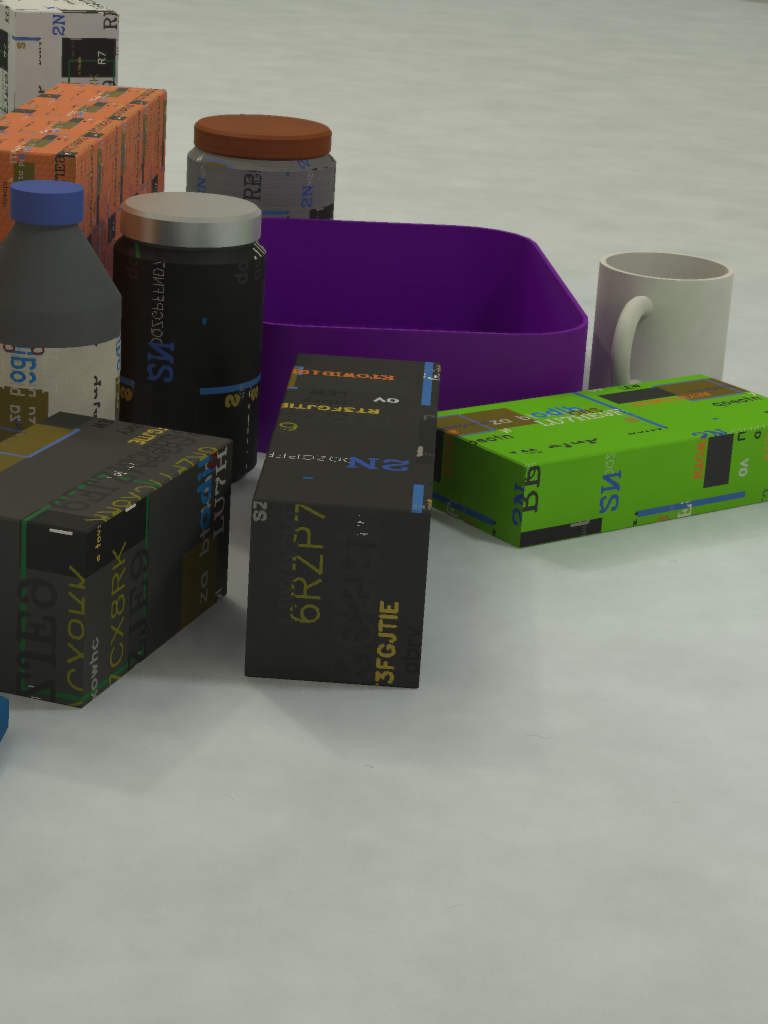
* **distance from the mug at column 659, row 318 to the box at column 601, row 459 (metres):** 0.189
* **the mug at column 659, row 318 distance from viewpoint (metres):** 1.172
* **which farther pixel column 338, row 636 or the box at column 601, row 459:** box at column 601, row 459
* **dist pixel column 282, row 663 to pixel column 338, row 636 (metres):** 0.023
